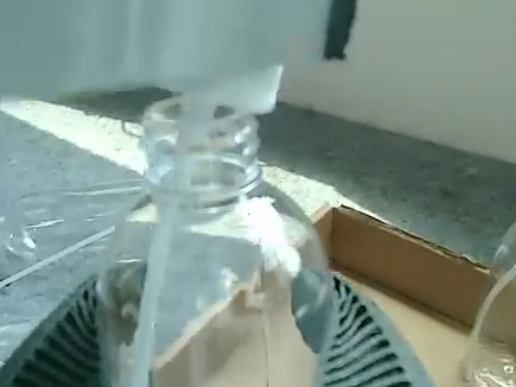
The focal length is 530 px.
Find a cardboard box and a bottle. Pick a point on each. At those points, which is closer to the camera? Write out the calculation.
Cardboard box: pixel (422, 285), depth: about 29.2 cm
Bottle: pixel (233, 253), depth: about 9.4 cm
Comparison: 9.4 < 29.2
Answer: bottle
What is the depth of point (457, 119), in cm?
44.4
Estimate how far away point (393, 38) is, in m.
0.441
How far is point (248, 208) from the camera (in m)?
0.097
